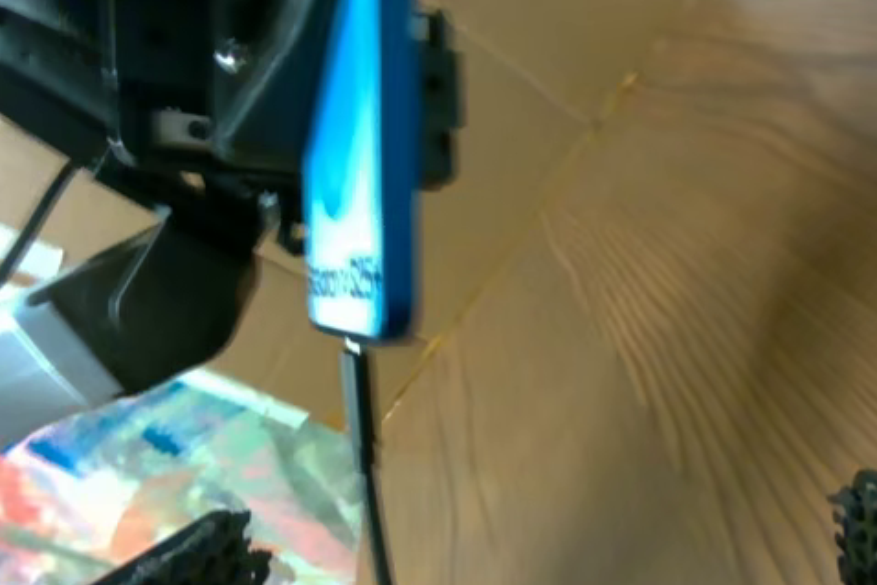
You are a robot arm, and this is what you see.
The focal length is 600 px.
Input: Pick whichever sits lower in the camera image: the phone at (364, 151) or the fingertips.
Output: the fingertips
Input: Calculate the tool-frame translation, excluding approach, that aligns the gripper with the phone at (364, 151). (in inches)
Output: left 1.2 inches and up 2.1 inches
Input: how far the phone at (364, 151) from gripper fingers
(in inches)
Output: 3.0 inches
